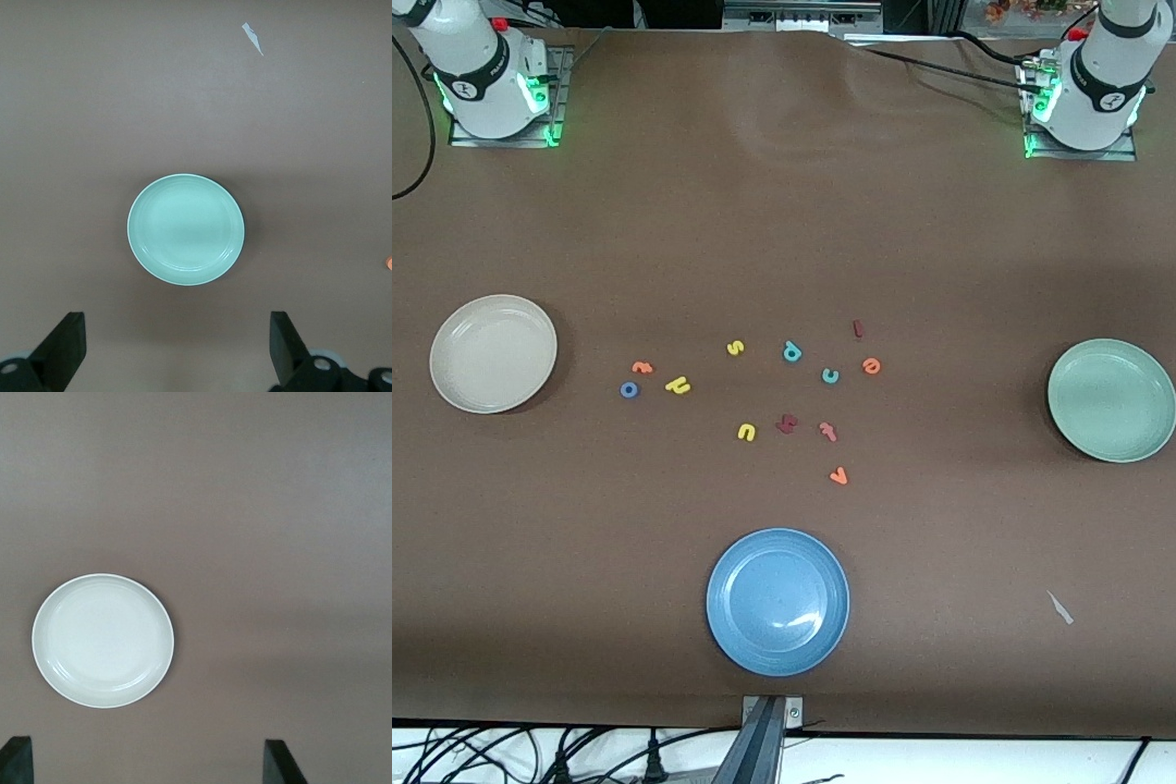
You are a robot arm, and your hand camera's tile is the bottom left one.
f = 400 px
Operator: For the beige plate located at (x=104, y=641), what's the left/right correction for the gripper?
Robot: 9.2 centimetres left
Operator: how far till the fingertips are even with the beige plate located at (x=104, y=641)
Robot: 40.9 centimetres
